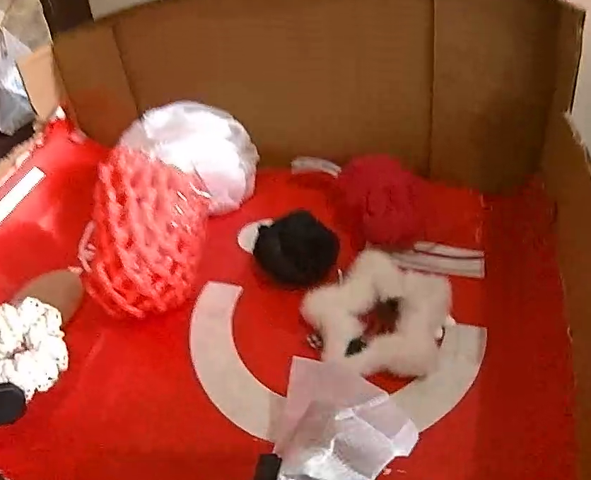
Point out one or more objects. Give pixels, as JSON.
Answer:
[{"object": "crumpled white tissue", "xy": [338, 425]}]

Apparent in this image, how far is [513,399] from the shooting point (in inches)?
5.69

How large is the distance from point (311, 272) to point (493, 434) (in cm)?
10.9

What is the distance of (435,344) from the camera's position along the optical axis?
16.4cm

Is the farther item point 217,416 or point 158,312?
point 158,312

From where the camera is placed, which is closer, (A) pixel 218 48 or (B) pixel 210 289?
(B) pixel 210 289

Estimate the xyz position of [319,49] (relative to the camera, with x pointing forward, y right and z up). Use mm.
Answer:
(246, 13, 118)

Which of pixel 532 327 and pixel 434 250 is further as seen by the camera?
pixel 434 250

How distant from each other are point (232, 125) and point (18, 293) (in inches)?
6.72

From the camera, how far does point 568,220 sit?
166 millimetres

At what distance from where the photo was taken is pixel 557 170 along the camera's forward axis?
194 millimetres

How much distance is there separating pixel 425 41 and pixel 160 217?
0.17 m

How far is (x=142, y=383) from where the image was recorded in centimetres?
17.7

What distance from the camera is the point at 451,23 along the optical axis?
210 millimetres

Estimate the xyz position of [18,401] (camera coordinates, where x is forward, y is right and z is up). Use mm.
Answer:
(136, -110, -55)

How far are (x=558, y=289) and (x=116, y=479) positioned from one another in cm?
20.0

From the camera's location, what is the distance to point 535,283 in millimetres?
179

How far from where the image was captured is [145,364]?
184mm
